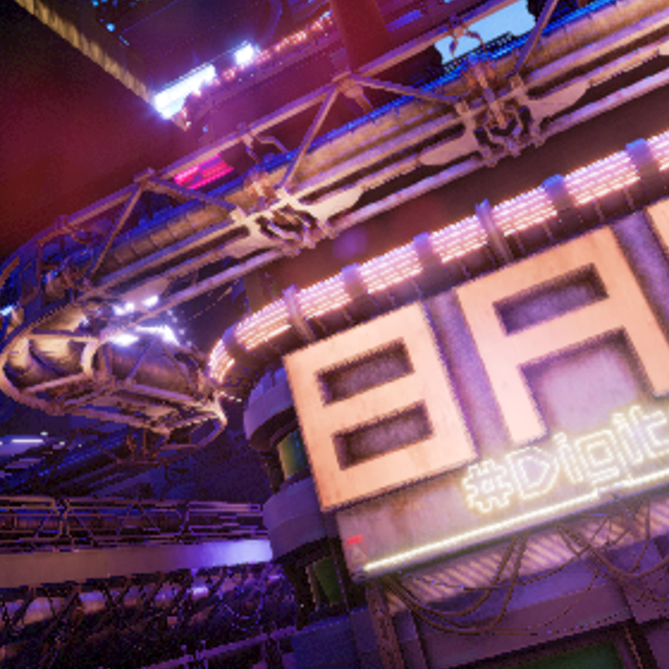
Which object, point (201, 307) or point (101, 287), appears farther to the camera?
point (201, 307)

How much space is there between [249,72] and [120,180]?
17488 mm

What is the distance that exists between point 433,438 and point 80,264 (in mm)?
8600

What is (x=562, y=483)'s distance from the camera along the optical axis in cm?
1520

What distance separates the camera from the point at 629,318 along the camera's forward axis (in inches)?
575

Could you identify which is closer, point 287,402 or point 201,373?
point 287,402

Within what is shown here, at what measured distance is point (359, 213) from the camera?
17.1m

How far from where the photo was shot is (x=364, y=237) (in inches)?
893

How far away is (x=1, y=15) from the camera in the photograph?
70640 mm

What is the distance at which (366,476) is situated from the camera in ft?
52.6

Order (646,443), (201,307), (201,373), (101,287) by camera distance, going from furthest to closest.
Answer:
(201,307), (201,373), (101,287), (646,443)

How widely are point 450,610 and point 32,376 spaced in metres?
12.8

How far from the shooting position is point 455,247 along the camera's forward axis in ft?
56.4

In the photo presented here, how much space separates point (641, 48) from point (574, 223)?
13.4 feet

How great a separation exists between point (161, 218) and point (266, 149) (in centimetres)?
731

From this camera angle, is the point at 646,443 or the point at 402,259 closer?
the point at 646,443

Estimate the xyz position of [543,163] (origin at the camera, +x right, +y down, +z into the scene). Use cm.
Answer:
(580, -489, 2097)

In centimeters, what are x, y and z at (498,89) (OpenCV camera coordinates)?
(309, -470, 1398)

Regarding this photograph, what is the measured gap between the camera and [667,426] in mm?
14660

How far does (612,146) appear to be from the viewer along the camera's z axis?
66.6ft

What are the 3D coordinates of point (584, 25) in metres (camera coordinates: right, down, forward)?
(4.62, -5.79, 13.54)

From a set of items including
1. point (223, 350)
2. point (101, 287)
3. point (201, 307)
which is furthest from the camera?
point (201, 307)

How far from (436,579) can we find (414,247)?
6.92m
